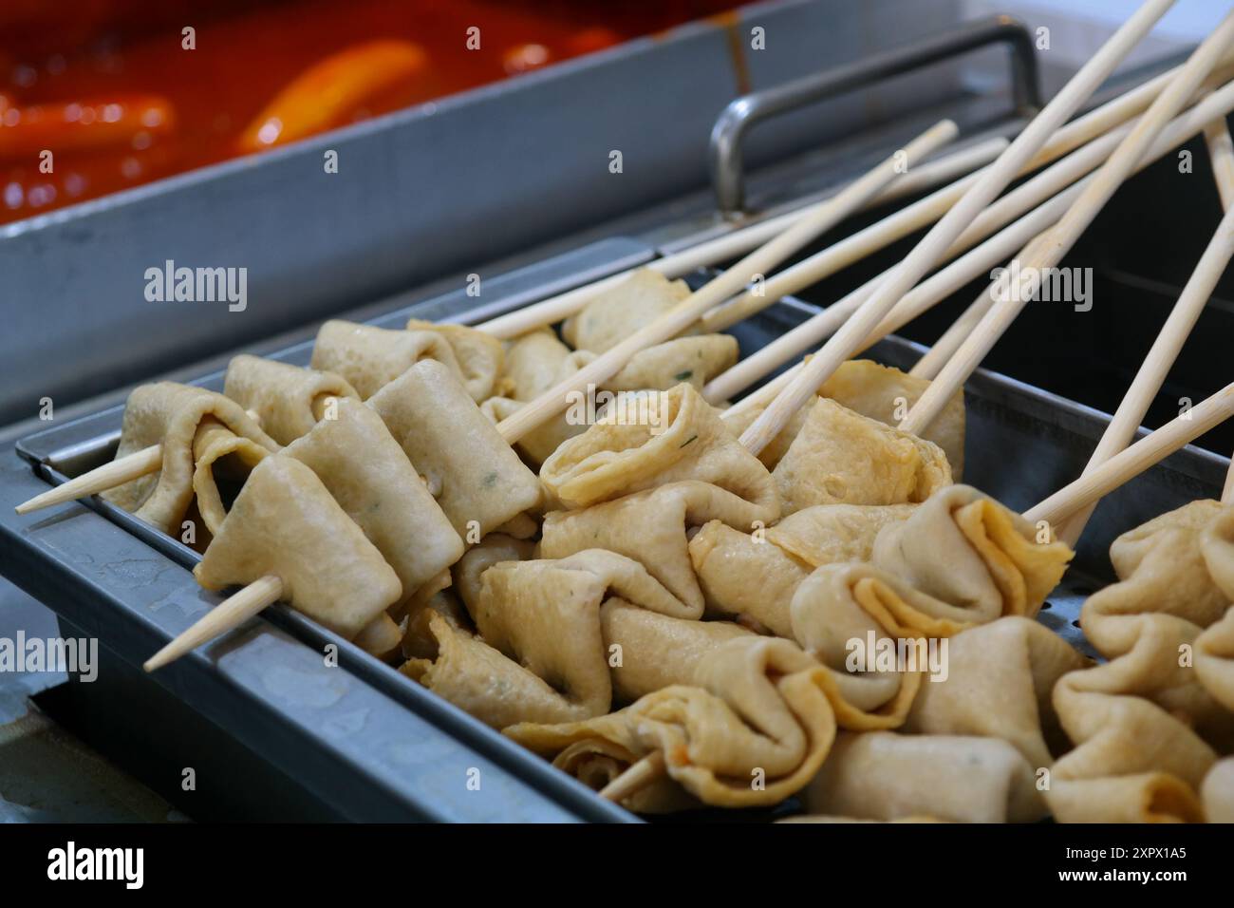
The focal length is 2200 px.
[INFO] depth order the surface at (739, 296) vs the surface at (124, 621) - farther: the surface at (739, 296)
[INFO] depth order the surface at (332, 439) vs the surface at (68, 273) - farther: the surface at (68, 273)
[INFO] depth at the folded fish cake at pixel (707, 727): 18.4 in
